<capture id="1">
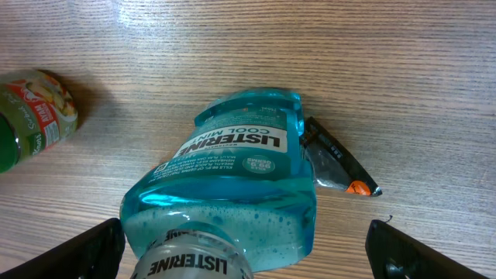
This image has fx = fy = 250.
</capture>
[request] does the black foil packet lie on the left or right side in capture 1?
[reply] Right
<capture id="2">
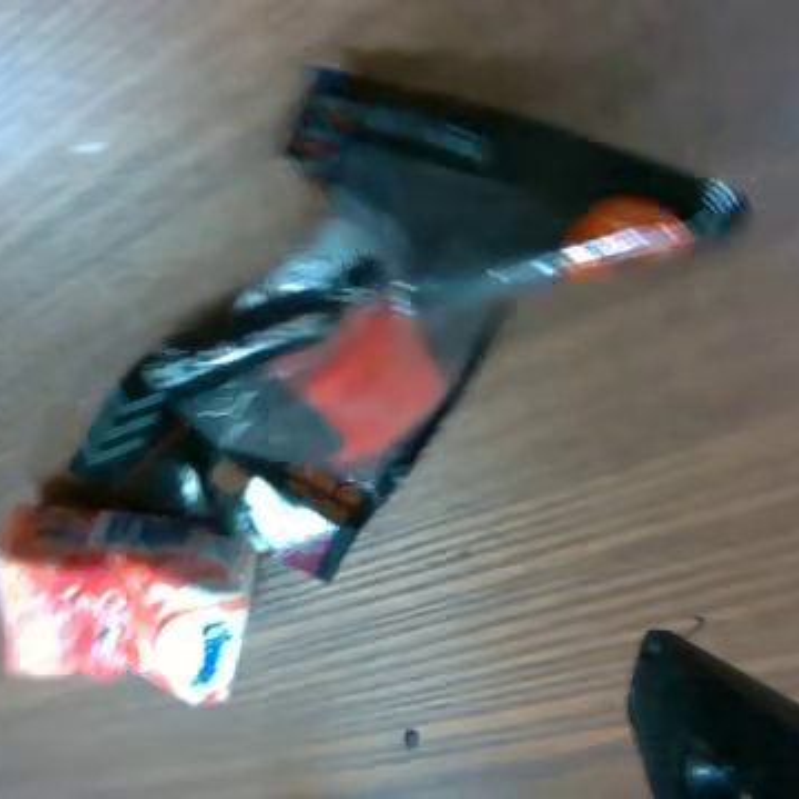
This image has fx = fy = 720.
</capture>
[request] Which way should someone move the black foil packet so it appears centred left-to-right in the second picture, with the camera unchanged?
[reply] Right
